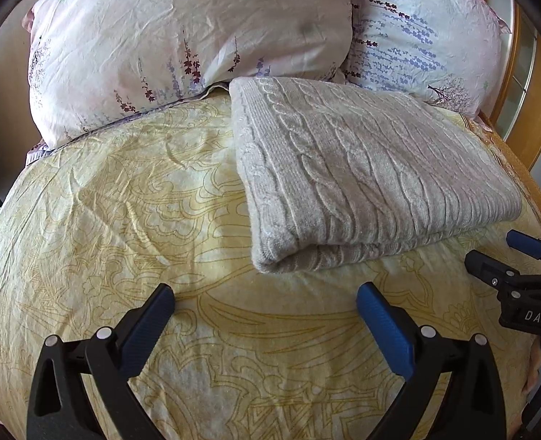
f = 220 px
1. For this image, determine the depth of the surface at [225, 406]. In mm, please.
75 millimetres.
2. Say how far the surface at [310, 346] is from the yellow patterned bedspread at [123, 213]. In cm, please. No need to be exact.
16 centimetres.
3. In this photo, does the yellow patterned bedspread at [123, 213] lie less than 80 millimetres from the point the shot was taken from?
Nope.
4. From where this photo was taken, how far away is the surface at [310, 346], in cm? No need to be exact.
10 centimetres.
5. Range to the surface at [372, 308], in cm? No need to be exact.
9 centimetres.
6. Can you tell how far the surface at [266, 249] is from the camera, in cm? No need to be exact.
10 centimetres.
